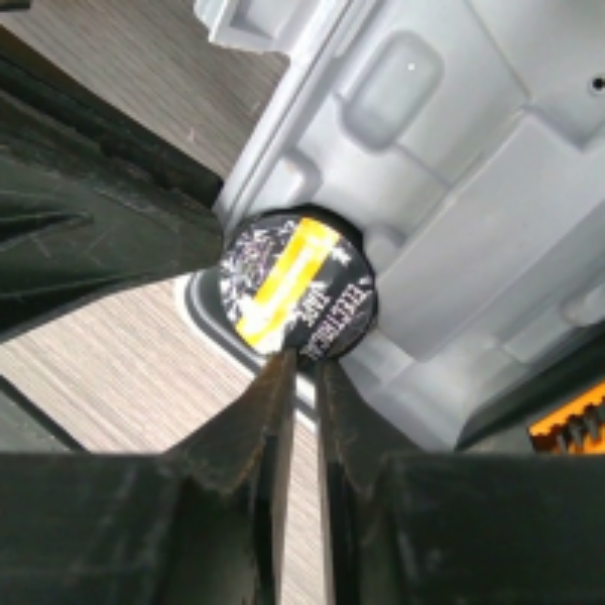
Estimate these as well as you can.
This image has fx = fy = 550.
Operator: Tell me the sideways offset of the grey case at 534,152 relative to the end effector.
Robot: 4.5 centimeters right
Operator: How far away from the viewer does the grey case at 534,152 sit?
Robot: 10.4 centimeters
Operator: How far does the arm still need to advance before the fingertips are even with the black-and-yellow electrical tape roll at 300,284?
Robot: 0.6 centimeters
